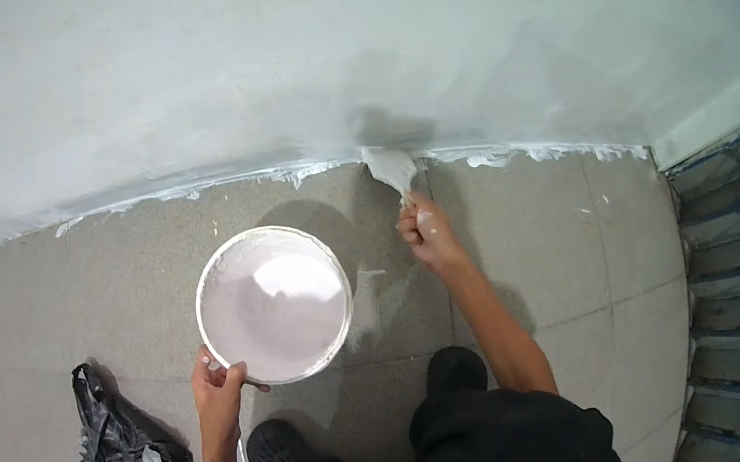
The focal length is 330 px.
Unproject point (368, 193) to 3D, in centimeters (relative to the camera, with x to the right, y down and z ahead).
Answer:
(-0.2, -6.7, 59.3)

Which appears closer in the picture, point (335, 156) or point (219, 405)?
point (219, 405)

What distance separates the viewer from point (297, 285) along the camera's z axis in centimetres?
54.8

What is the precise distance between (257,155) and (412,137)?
0.265 meters

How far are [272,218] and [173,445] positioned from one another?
0.465m

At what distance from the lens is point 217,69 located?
1.011 ft

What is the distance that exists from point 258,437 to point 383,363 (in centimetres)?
24.7

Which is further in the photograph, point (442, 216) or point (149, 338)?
point (149, 338)

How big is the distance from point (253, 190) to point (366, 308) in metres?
0.293

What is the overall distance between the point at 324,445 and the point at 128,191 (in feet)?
1.990

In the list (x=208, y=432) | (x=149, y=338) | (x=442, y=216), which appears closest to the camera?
(x=208, y=432)

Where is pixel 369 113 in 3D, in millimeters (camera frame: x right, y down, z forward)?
(3, -176, 477)

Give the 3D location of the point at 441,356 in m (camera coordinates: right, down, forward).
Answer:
(0.128, 0.211, 0.534)

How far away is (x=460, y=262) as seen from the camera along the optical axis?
413 mm

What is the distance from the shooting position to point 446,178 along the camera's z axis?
2.012 feet

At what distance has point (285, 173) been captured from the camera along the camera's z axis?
1.941 feet

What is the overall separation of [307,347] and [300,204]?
0.250 m

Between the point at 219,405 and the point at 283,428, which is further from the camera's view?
the point at 283,428

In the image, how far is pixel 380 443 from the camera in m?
0.493

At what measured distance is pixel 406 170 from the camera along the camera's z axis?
53.1cm

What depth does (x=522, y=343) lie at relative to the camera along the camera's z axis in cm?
36.2

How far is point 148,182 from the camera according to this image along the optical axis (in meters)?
0.515

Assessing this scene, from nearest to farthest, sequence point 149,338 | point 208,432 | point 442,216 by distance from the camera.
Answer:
point 208,432 → point 442,216 → point 149,338
